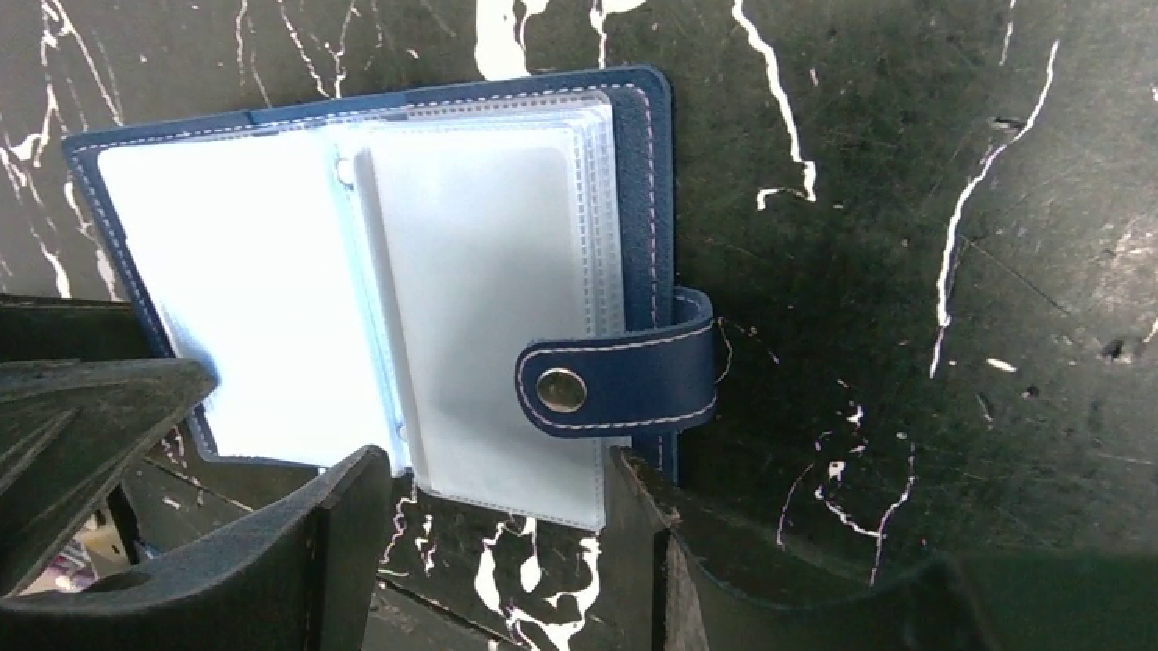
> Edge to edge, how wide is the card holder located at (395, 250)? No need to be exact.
0.10m
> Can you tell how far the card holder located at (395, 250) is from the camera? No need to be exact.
0.15m
